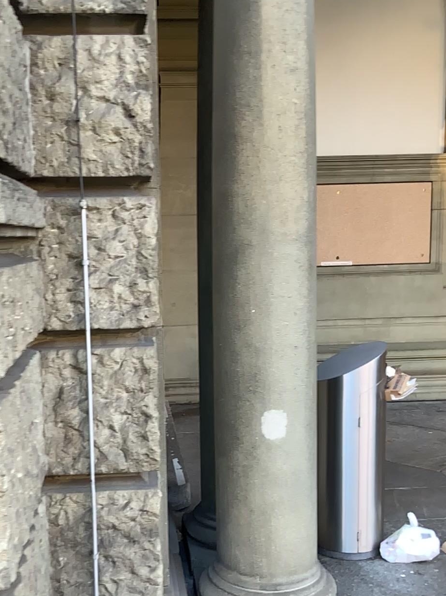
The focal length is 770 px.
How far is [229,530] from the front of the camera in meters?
3.02

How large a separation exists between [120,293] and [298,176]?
824mm

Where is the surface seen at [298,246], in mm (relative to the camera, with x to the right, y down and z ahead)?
(282, -194, 2930)

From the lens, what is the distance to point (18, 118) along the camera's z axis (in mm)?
2336

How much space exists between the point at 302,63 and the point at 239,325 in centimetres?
99

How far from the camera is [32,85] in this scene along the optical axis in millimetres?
2411

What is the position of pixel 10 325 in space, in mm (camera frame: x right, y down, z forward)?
(-487, 64, 1752)

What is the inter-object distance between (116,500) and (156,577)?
32 cm

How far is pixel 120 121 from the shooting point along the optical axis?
2.55 metres

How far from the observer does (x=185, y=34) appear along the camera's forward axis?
371 centimetres

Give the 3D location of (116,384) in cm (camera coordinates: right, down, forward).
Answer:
(-36, 29, 261)

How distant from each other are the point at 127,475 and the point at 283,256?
988 mm

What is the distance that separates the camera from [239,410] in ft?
9.76

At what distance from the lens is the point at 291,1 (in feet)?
9.38

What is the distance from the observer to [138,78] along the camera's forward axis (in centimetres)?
254

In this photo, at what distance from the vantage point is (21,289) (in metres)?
1.84

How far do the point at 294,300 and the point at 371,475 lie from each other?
1.31 metres

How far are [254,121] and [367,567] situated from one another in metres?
2.16
